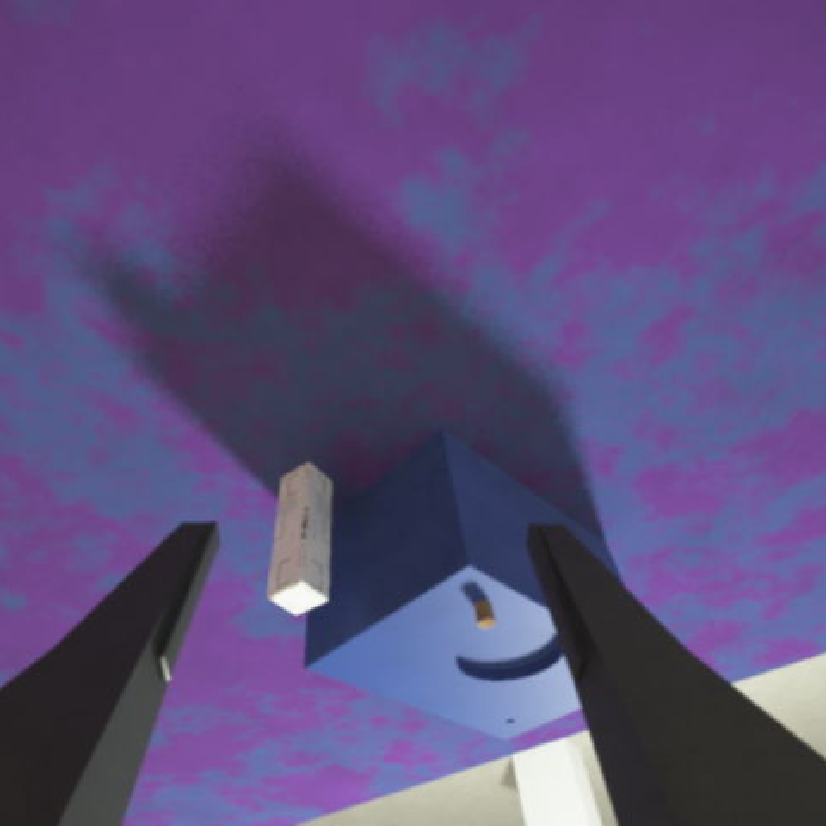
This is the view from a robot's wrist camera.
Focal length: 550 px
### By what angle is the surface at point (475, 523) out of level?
approximately 90 deg

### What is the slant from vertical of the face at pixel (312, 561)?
approximately 0 deg

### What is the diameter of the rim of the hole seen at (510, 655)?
approximately 5.1 centimetres

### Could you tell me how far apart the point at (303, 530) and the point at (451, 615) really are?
approximately 7.3 centimetres

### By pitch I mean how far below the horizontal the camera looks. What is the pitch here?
approximately 50 deg

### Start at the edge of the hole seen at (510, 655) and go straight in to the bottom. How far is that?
approximately 0.6 centimetres

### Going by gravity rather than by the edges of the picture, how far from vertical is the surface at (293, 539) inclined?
approximately 0 deg

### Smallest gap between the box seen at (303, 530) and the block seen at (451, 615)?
approximately 1.8 centimetres

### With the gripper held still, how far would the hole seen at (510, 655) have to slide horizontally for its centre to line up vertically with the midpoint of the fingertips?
approximately 17.0 centimetres

